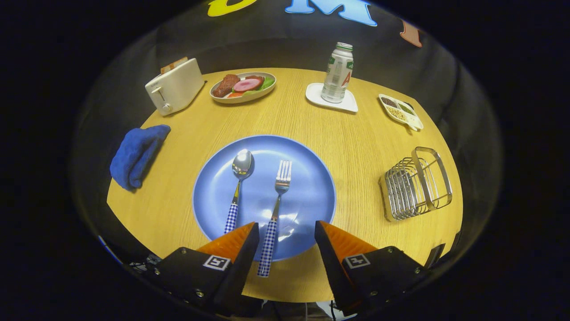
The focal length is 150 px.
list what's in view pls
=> A toaster, a dish of food, a bottle on a white coaster, a small divided tray, a wire basket, a folded cloth, a plate with a spoon and fork, and two gripper jaws.
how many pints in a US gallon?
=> 8 pints
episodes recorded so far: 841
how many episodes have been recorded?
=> 841 episodes
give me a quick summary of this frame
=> A wide-angle view from above a gripper shows a wooden table set with a plate, cutlery, a toaster, a dish of food, a bottle and a wire rack.
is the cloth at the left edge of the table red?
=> No, the cloth on the left is blue.
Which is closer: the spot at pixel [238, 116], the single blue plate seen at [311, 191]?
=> the single blue plate seen at [311, 191]
